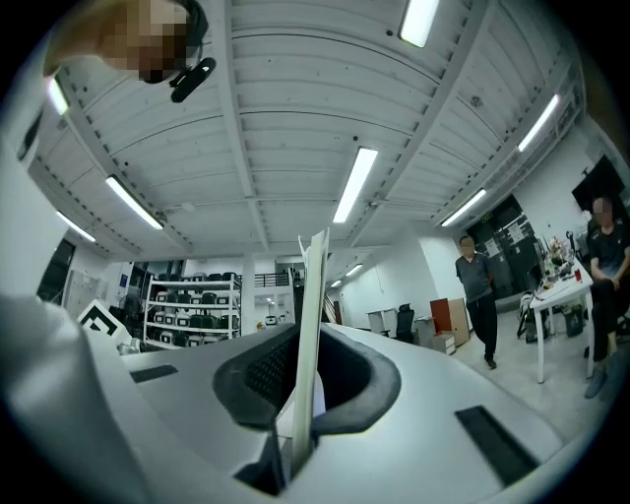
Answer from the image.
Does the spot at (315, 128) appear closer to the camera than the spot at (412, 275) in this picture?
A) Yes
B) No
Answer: A)
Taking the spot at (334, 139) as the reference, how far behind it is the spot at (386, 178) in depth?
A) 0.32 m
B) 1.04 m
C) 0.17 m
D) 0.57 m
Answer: D)
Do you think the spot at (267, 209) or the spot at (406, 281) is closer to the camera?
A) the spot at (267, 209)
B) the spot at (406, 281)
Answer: A)
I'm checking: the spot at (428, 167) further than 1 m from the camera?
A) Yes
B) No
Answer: A)
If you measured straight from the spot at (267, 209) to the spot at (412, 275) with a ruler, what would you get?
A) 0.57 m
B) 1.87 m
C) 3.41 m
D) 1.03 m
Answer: C)
